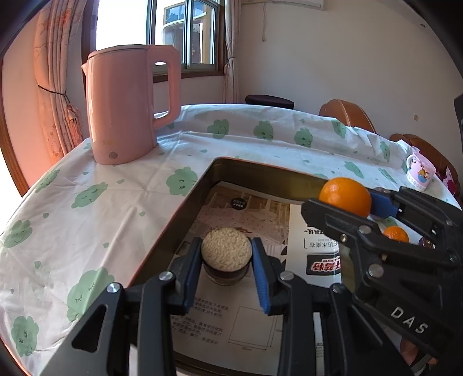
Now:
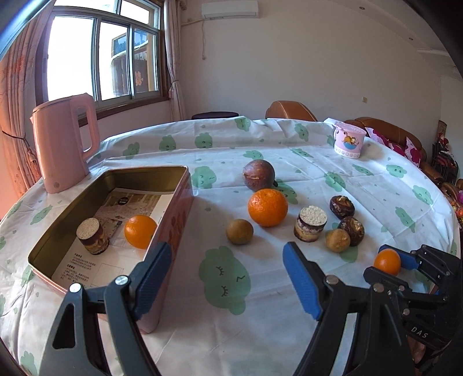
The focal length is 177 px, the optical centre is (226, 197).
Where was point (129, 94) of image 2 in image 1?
[184, 63]
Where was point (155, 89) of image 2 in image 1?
[211, 62]
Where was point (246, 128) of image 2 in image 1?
[342, 134]
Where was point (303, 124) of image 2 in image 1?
[386, 143]
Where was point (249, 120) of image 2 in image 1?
[343, 126]
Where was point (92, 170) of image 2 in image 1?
[161, 141]
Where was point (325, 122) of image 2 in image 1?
[400, 144]
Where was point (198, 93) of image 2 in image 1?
[254, 74]
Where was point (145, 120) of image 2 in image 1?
[198, 92]
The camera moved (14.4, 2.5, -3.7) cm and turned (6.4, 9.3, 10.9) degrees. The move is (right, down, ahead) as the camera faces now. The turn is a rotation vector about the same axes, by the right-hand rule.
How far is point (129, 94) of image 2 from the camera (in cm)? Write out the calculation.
Match in image 1: (184, 63)
Lens distortion: too large to triangulate
Depth by eye ≈ 138.6 cm
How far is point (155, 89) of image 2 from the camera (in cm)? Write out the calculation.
Match in image 1: (211, 62)
Lens distortion: too large to triangulate
Depth by eye ≈ 183.2 cm
